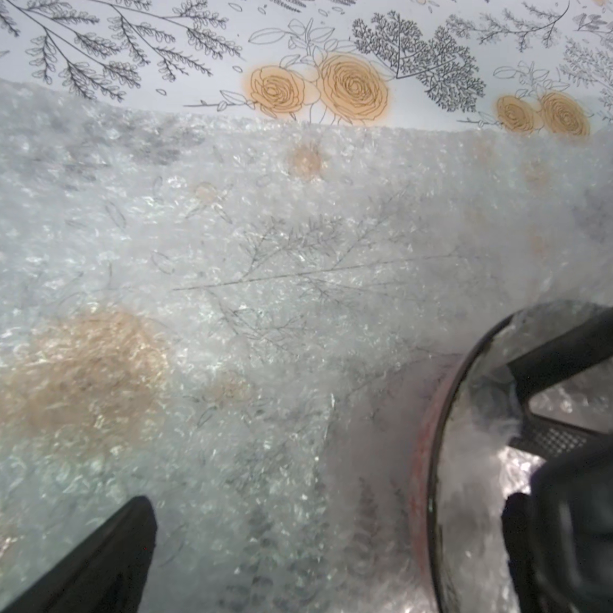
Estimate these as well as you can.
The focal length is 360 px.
**Question:** Along the approach axis only, how far from the fingertips to the bubble wrap @ x=175, y=309?
**Answer:** 2 in along the approach axis.

**Question:** To get the tool pointing straight at the bubble wrap @ x=175, y=309, which way do I go and by how much?
**Answer:** 2 in to the left and 1 in up, roughly.

